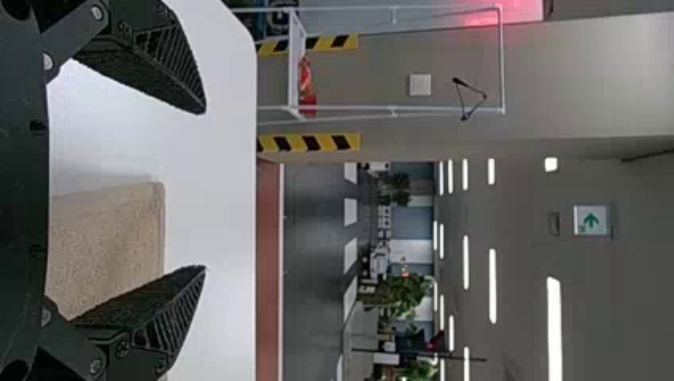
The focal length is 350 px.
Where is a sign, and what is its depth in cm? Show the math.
Location: (590, 215)
Opposite edges: (592, 205), (592, 234)
Size in the image = 234 − 205 = 29 px
Physical size ≈ 22.2 cm
Depth = focal length × physical size ÷ size in the image = 350 × 22.2 ÷ 29 = 267.9 cm
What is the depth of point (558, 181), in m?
3.538
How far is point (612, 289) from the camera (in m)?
2.649
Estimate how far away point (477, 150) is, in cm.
222.6
